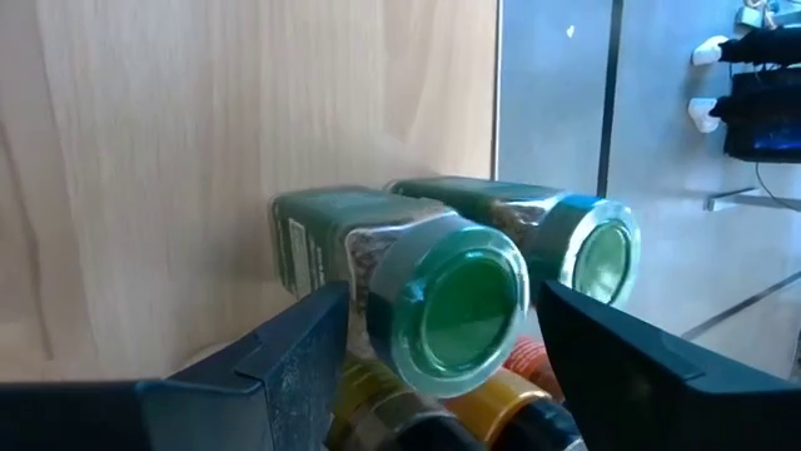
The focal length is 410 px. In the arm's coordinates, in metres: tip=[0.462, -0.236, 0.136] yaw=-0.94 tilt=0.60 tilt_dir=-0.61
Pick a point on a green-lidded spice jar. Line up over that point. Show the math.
Green-lidded spice jar: pixel (432, 267)
Where the gripper would land: (447, 296)
Error right in the picture ≈ -0.009 m
Error up in the picture ≈ 0.011 m
Picture right, in the arm's axes = (cos(yaw), sin(yaw)) = (cos(-0.94), sin(-0.94)) = (0.590, -0.808)
Picture up, in the arm's axes = (-sin(yaw), cos(yaw)) = (0.808, 0.590)
Move = error right × picture right + error up × picture up = -0.009 × (0.590, -0.808) + 0.011 × (0.808, 0.590) = (0.004, 0.014) m
New position = tip + move = (0.462, -0.236) + (0.004, 0.014) = (0.466, -0.222) m
Length of the move = √(0.004² + 0.014²) = 0.015 m
Lined up before the move (within 0.02 m)? 0.015 < 0.02, so yes
